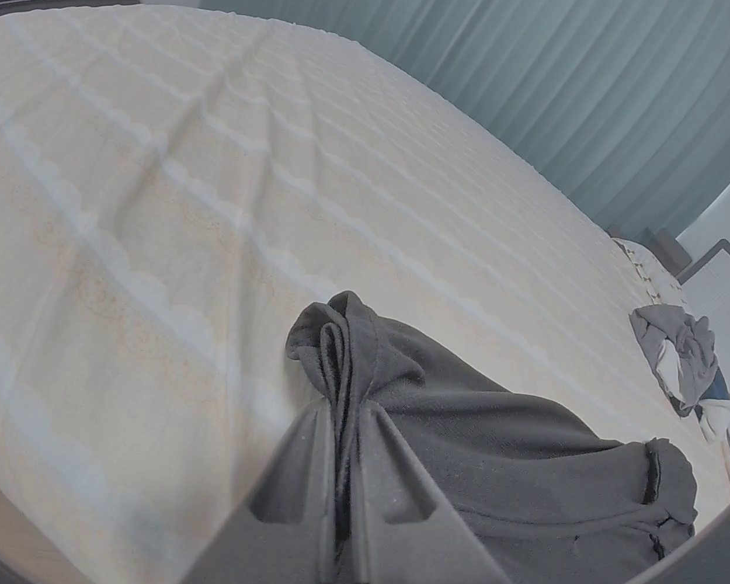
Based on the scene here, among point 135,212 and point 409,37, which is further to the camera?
point 409,37

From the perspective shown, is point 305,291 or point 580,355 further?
point 580,355

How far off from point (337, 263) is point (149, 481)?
160 mm

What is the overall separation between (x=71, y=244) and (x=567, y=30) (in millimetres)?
1799

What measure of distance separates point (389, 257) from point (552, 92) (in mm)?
1565

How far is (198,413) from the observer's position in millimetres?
111

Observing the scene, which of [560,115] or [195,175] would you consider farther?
[560,115]

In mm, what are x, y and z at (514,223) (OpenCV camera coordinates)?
(243, -105, 458)

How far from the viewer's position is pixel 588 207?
140.0cm

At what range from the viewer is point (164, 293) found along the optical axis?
0.128m

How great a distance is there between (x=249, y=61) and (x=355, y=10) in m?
1.395

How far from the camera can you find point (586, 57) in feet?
3.212

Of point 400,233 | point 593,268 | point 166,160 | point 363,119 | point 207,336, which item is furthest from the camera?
point 593,268

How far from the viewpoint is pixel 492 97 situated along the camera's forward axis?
125.2 centimetres

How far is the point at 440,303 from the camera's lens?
9.29 inches

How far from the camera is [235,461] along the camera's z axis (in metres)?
0.108

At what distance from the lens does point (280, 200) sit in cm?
20.7

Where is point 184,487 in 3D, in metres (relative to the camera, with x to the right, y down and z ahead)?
(-0.065, 0.075, 0.092)

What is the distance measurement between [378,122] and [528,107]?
1.290 m

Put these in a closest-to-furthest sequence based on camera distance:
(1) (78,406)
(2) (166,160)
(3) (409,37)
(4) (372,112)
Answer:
(1) (78,406)
(2) (166,160)
(4) (372,112)
(3) (409,37)

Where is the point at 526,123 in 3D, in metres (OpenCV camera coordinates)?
(0.826, -0.810, 1.273)

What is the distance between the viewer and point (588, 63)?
990 millimetres

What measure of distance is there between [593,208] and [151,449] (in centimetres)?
192.0
